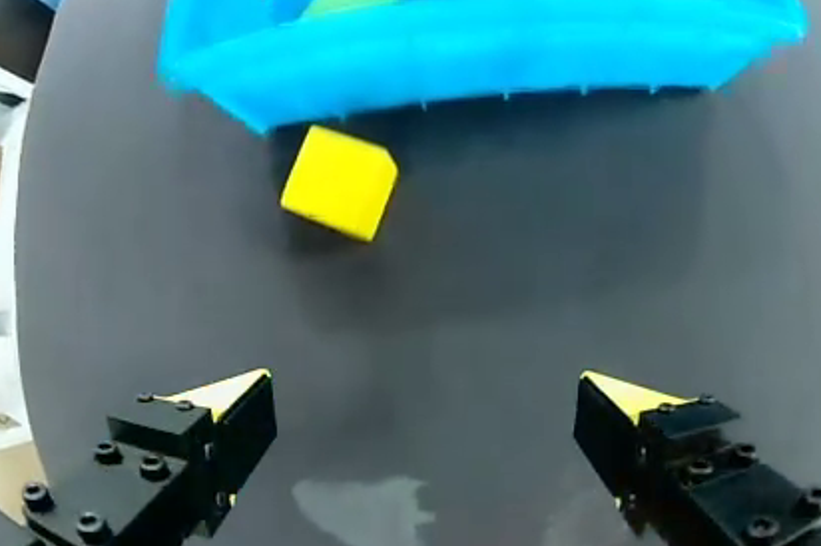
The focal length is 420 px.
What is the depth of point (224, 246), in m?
0.17
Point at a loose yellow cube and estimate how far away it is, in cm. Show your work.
Pixel: (341, 182)
Edge pixels: (324, 226), (357, 138)
Apparent size = √((357 - 324)² + (226 - 138)²) = 94 px
Actual size ≈ 3.3 cm
Depth = focal length × actual size / apparent size = 420 × 3.3 / 94 = 14.7 cm
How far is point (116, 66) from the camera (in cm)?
19.4
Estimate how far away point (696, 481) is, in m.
0.05
